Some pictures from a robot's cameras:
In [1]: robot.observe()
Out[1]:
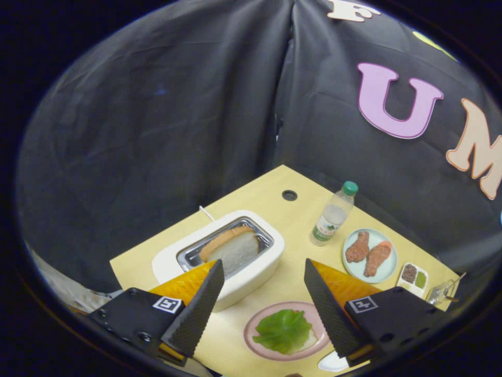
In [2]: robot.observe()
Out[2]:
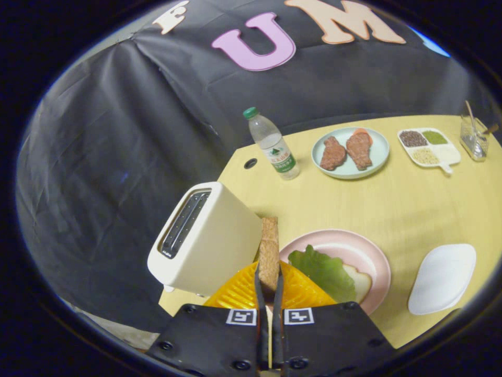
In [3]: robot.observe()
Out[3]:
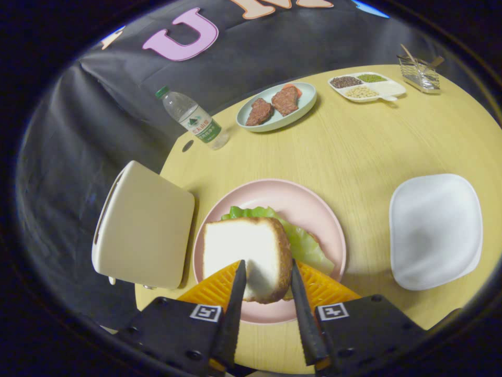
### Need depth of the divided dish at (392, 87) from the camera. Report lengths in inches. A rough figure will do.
approx. 8 inches

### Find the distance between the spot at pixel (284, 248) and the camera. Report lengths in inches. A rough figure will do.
approx. 5 inches

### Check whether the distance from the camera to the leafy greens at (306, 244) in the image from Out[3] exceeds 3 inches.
yes

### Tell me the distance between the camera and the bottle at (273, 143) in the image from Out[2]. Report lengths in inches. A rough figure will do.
approx. 15 inches

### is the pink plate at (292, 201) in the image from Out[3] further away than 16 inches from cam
no

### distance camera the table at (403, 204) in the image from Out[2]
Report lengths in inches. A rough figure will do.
approx. 9 inches

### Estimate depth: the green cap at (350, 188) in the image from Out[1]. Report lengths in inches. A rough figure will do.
approx. 12 inches

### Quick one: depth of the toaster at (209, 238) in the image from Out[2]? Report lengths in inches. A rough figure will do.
approx. 10 inches

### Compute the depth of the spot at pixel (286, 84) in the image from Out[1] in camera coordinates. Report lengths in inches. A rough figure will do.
approx. 24 inches

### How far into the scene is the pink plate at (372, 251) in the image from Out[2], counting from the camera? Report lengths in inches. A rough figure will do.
approx. 8 inches

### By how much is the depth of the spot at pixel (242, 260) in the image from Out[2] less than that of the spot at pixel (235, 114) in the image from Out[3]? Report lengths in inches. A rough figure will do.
8 inches

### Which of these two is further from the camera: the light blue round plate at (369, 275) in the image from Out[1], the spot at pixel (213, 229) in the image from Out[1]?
the light blue round plate at (369, 275) in the image from Out[1]

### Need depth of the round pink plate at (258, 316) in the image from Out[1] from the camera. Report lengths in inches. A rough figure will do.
approx. 10 inches

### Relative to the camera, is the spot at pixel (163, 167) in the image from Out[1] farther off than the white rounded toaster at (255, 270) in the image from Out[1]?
yes

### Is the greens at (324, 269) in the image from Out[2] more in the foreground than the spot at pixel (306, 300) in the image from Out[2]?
no

